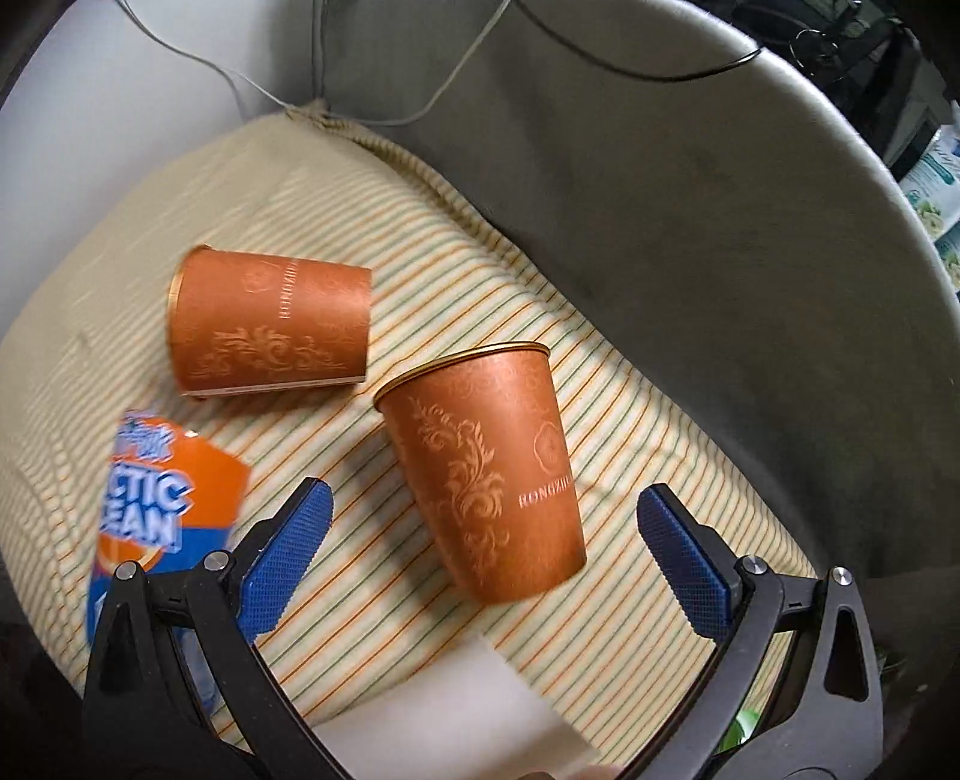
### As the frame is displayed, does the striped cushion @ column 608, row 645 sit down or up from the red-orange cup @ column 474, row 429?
Down

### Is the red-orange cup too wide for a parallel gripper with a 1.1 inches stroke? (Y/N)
Y

